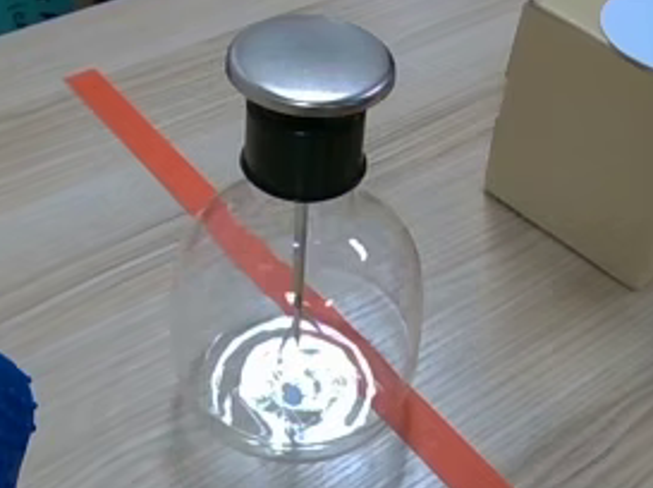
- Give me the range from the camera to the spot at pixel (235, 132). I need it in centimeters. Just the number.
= 50.6
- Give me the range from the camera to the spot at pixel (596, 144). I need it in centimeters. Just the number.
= 41.1
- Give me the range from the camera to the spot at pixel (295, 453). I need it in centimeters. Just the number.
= 35.2
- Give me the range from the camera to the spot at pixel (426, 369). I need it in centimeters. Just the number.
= 39.3
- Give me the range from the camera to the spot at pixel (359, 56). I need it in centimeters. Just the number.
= 28.0
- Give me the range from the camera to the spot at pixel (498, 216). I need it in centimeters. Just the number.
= 46.4
